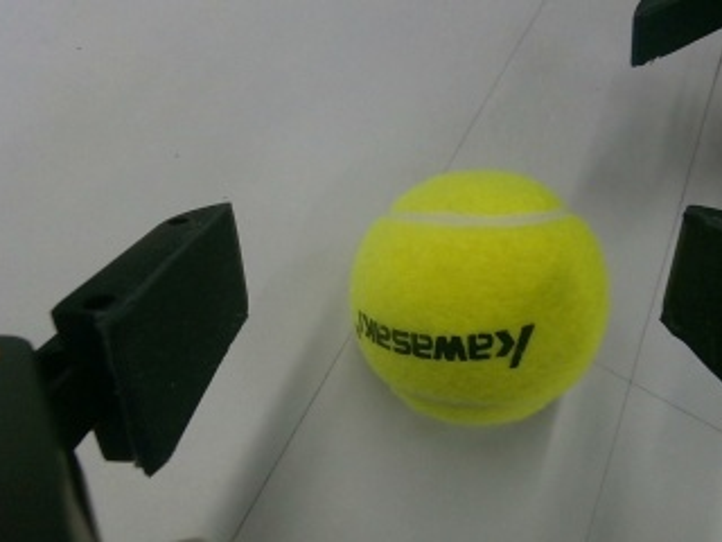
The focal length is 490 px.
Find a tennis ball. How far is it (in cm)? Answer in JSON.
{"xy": [481, 296], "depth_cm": 10.1}
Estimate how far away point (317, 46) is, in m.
0.20
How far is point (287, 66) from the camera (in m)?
0.19
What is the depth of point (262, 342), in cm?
14.8
